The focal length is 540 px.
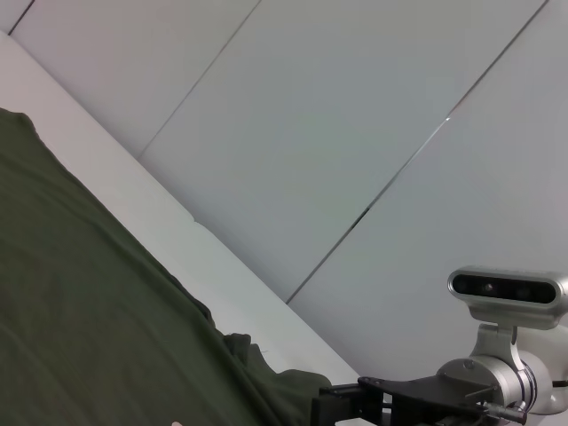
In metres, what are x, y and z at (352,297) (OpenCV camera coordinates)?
(0.121, 0.131, 0.878)

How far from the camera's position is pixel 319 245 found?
2.955 feet

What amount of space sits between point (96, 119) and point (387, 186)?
0.573 meters

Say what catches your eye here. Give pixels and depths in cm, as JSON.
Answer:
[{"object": "shirt", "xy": [72, 310], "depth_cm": 39.2}]

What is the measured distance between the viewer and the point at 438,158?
85.6 centimetres

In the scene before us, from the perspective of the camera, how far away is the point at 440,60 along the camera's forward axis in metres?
0.868

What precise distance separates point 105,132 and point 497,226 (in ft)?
2.236

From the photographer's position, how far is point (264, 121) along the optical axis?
0.951m

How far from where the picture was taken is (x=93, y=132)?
3.010 feet

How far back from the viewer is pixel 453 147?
2.793ft

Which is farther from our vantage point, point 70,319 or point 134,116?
point 134,116

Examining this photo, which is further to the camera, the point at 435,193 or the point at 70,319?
the point at 435,193

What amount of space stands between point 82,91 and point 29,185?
23.78 inches

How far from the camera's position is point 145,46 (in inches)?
40.66

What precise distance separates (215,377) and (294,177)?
51.8cm

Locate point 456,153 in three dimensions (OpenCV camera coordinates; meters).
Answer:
(0.278, -0.098, 0.849)

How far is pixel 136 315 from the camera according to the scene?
0.451 meters

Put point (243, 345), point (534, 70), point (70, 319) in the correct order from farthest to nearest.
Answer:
point (534, 70) → point (243, 345) → point (70, 319)
